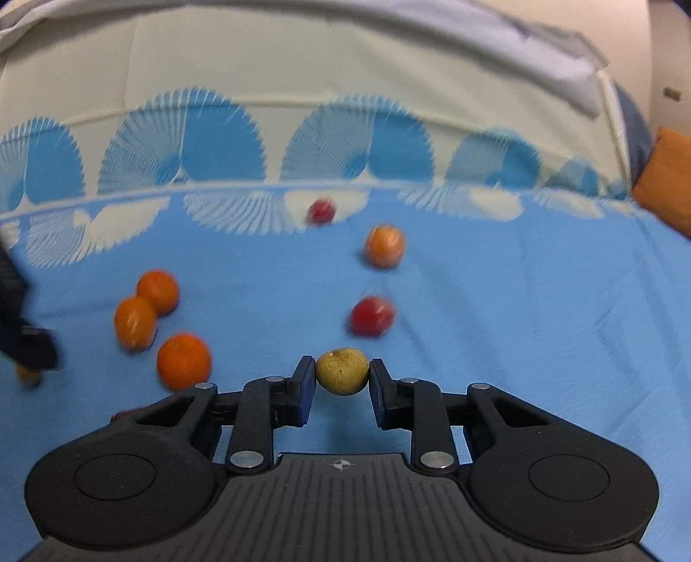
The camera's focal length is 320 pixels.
If the orange at pixel (183,362) were picked up and set down at the red fruit at pixel (372,314), it would have traveled across the image to the right.
Horizontal move in the image needed to bring the blue fan-print cloth at pixel (569,311) to the red fruit at pixel (372,314): left.
the blue fan-print cloth at pixel (569,311) is the destination; in depth from the camera, the orange at pixel (183,362) goes farther
